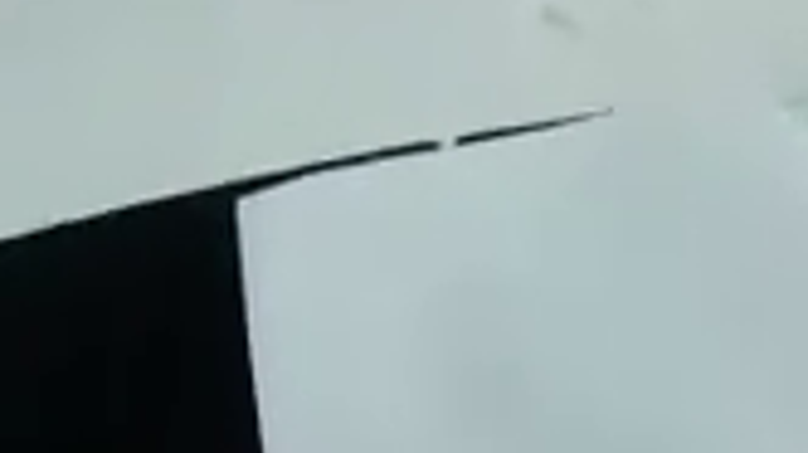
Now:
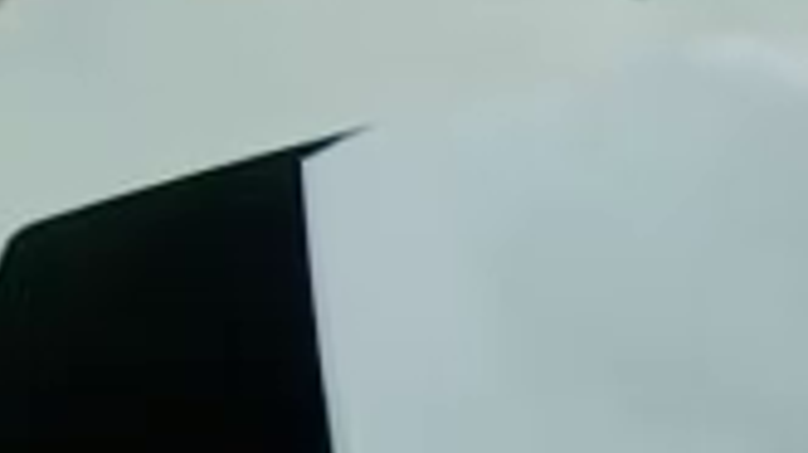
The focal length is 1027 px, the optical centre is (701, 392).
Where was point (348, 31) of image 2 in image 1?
[284, 53]
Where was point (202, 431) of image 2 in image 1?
out of view
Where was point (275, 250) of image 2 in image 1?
[211, 291]
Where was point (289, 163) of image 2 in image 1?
[226, 200]
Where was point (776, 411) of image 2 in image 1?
out of view
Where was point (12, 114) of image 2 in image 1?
out of view
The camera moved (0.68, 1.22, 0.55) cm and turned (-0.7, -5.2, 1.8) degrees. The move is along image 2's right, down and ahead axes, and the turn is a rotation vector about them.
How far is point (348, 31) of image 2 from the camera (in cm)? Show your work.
Match in image 1: (284, 53)
Lens distortion: too large to triangulate
Depth by eye: about 44.1 cm
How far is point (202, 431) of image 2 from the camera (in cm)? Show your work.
Match in image 1: out of view, so can't triangulate
Depth by eye: about 20.4 cm
